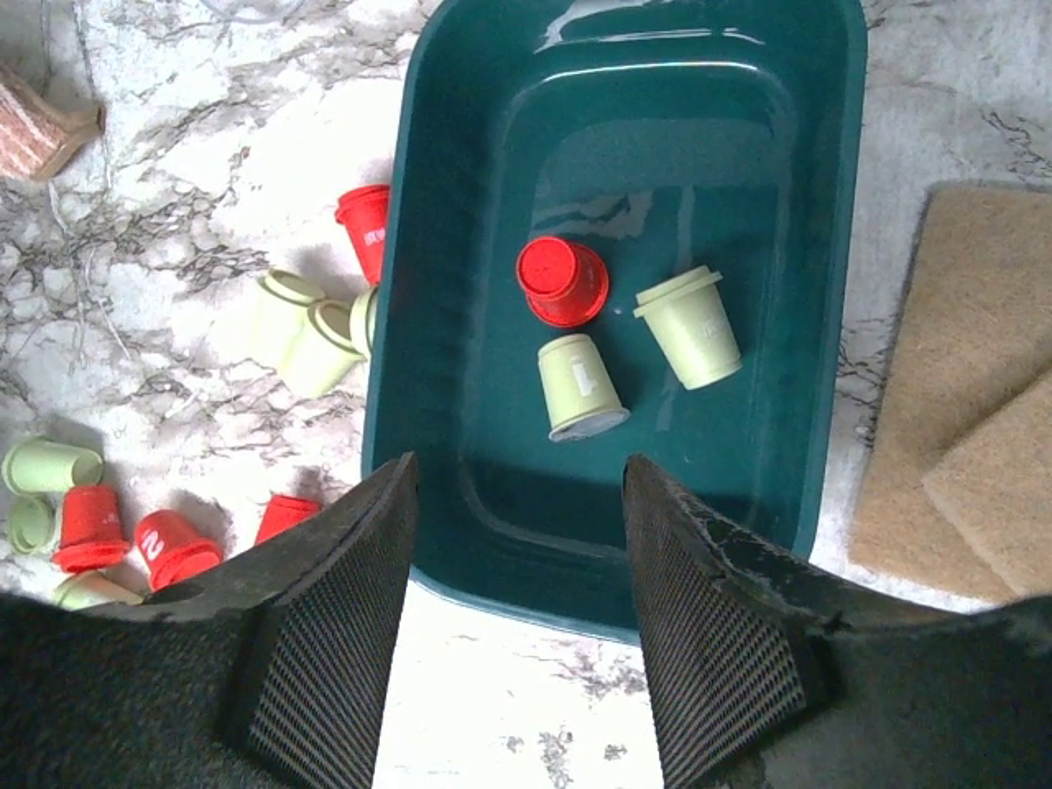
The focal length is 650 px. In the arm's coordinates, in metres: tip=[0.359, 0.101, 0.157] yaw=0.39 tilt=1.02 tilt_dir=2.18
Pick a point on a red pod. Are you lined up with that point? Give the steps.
Red pod: pixel (564, 278)
Where the gripper would land, going straight down: (625, 471)
Gap right in the image ≈ -0.013 m
Gap up in the image ≈ 0.074 m
Image right, in the arm's axes = (cos(yaw), sin(yaw)) = (cos(0.39), sin(0.39)) = (0.925, 0.380)
Image up, in the arm's axes = (-sin(yaw), cos(yaw)) = (-0.380, 0.925)
Move = gap right × image right + gap up × image up = -0.013 × (0.925, 0.380) + 0.074 × (-0.380, 0.925) = (-0.040, 0.064) m
New position = tip + move = (0.359, 0.101) + (-0.040, 0.064) = (0.319, 0.165) m
Distance to move = √((-0.040)² + 0.064²) = 0.075 m
Lined up (within 0.02 m)? 0.075 ≥ 0.02, so no
